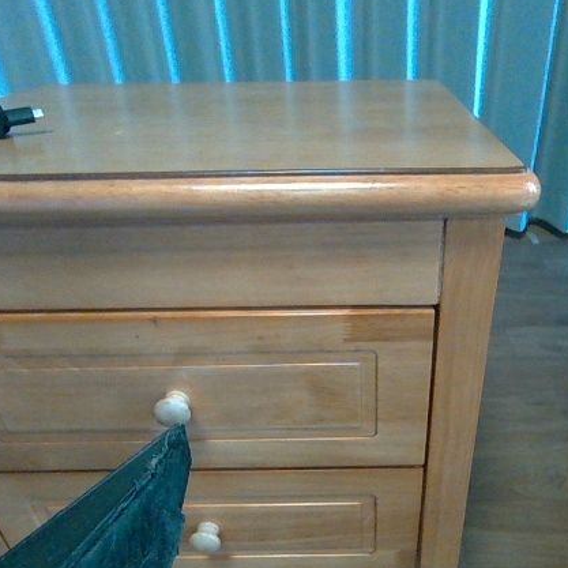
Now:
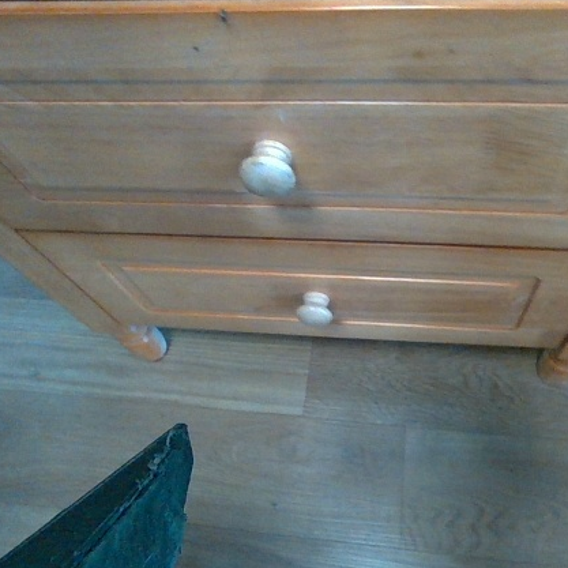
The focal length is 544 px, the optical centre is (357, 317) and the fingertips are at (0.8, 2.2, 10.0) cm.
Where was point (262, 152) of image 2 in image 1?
[170, 397]
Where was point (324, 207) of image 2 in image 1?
[212, 440]
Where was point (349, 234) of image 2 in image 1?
[230, 463]
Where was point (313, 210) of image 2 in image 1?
[204, 443]
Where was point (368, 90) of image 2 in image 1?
[235, 358]
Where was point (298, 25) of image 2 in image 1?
[195, 324]
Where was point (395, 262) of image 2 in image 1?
[267, 487]
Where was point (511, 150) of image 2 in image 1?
[324, 392]
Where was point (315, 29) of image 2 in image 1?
[203, 325]
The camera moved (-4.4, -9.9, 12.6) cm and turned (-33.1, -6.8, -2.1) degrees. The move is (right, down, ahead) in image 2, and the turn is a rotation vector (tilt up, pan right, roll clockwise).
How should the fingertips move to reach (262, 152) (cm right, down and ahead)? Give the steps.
Same point in image 1: (170, 397)
Lens distortion: small
Corrected for the turn = (170, 397) rotated by (33.1, 6.8, 2.1) degrees = (231, 63)
Disparity in y = 63 - 152 = -89 px
Pixels from centre = 63 - 317 = -254 px
Depth = (focal length * move down - pixels from centre * move ahead) / disparity = (544 * (-9.9) - (-254) * 12.6) / (-89) = (-5385.6 - (-3200.4)) / (-89) = -2185.2 / (-89) = 24.6 cm
Right of the camera = (x - centre x) * depth / focal length = (262 - 357) * 24.6 / 544 = -4.3 cm
Down from the camera = (y - centre y) * depth / focal length = (152 - 317) * 24.6 / 544 = -7.5 cm
Offset = (right, down, depth) - fingertips = (-4.3, -7.5, 24.6) - (0.8, 2.2, 10.0) = (-5.1, -9.7, 14.6) cm
Is that point where the fingertips would close? no
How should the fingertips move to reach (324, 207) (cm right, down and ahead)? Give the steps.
Same point in image 1: (212, 440)
Lens distortion: small
Corrected for the turn = (212, 440) rotated by (33.1, 6.8, 2.1) degrees = (278, 111)
Disparity in y = 111 - 207 = -96 px
Pixels from centre = 111 - 317 = -206 px
Depth = (focal length * move down - pixels from centre * move ahead) / disparity = (544 * (-9.9) - (-206) * 12.6) / (-96) = (-5385.6 - (-2595.6)) / (-96) = -2790 / (-96) = 29.1 cm
Right of the camera = (x - centre x) * depth / focal length = (324 - 357) * 29.1 / 544 = -1.8 cm
Down from the camera = (y - centre y) * depth / focal length = (207 - 317) * 29.1 / 544 = -5.9 cm
Offset = (right, down, depth) - fingertips = (-1.8, -5.9, 29.1) - (0.8, 2.2, 10.0) = (-2.6, -8.1, 19.1) cm
Is that point where the fingertips would close? no
